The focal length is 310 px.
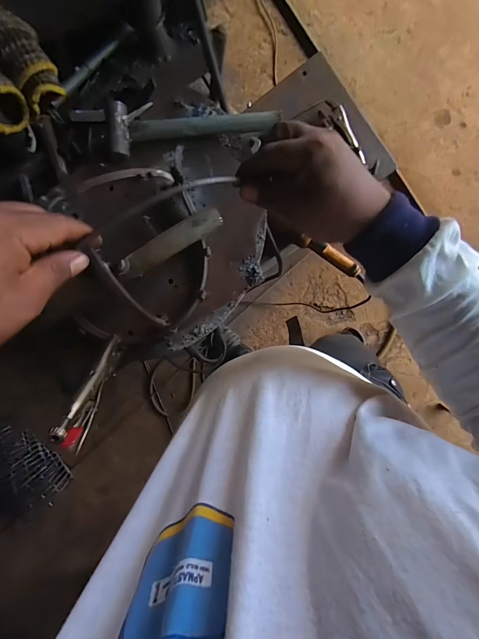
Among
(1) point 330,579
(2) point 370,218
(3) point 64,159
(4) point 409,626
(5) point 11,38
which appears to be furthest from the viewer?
(3) point 64,159

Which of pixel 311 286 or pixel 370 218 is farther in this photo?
pixel 311 286

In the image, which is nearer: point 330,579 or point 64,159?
point 330,579

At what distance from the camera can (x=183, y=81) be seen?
0.513 meters

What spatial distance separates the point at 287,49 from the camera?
1256 millimetres

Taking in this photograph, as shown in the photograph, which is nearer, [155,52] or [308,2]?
[155,52]

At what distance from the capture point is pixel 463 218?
123.4 cm

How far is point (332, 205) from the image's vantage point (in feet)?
0.833

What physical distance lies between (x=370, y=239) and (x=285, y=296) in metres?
1.016

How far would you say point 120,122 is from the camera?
0.436 metres

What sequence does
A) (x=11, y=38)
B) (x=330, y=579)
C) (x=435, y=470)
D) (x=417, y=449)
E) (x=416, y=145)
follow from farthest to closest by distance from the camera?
(x=416, y=145) > (x=11, y=38) > (x=417, y=449) > (x=435, y=470) > (x=330, y=579)

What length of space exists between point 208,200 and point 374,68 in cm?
130.0

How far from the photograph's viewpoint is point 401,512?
16.8cm

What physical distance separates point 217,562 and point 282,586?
0.124ft

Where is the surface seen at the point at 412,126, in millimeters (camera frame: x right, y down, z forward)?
(685, -764, 1236)

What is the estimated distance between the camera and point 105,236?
1.622 feet

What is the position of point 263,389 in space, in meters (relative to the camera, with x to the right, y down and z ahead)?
(0.022, 0.065, 0.287)

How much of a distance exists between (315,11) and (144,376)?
5.425 feet

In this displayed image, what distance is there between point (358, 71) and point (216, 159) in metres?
1.216

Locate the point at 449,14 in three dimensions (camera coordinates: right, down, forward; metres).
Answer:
(0.872, -1.266, 1.300)

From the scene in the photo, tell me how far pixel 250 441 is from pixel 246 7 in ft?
5.655

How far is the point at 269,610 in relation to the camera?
5.91 inches

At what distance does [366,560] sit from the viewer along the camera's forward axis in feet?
0.510
